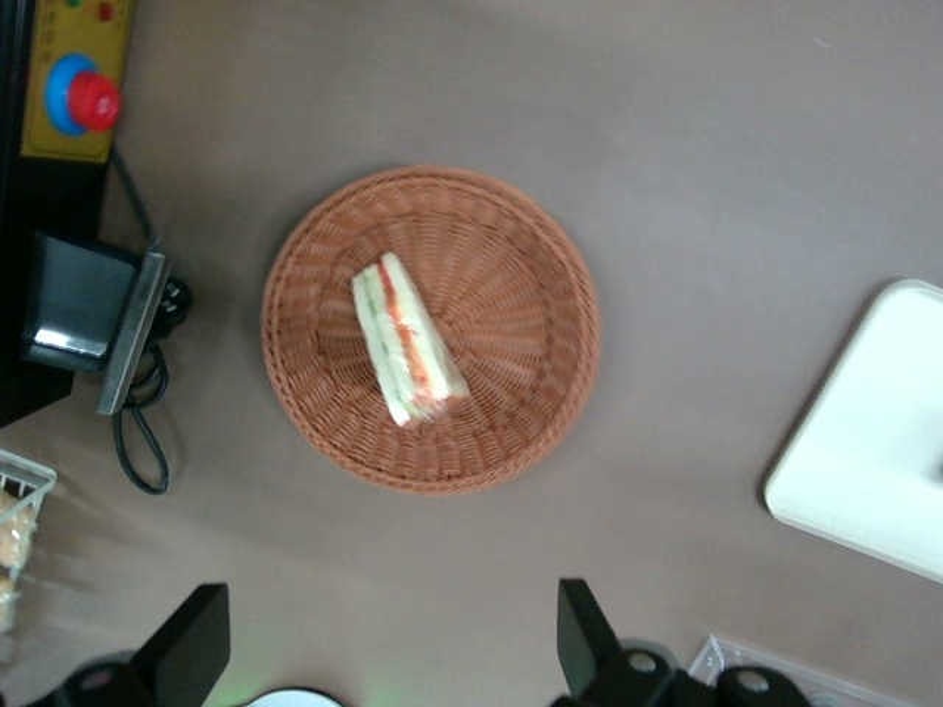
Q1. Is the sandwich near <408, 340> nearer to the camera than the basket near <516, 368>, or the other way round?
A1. the sandwich

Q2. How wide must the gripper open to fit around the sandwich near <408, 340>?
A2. 58 mm

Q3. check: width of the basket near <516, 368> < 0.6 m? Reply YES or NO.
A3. YES

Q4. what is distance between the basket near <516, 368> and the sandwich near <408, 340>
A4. 128 mm

